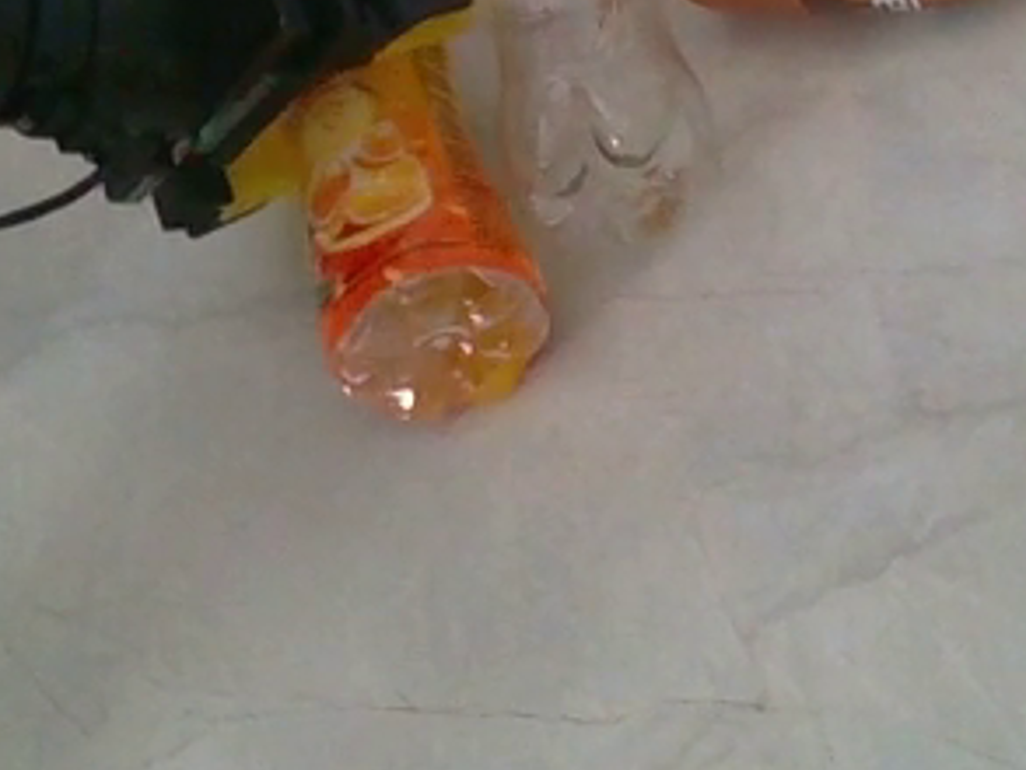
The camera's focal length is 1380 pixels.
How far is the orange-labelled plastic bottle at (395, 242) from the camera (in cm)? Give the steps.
Physical size ≈ 5.6 cm
Endpoints: (316, 275), (500, 199)
Size in pixels = sqrt((500 - 316)^2 + (275 - 199)^2) = 199 px
Depth = focal length * physical size / size in pixels = 1380 * 5.6 / 199 = 38.8 cm
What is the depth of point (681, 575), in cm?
34.6
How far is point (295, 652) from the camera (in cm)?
38.9
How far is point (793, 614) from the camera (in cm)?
32.6
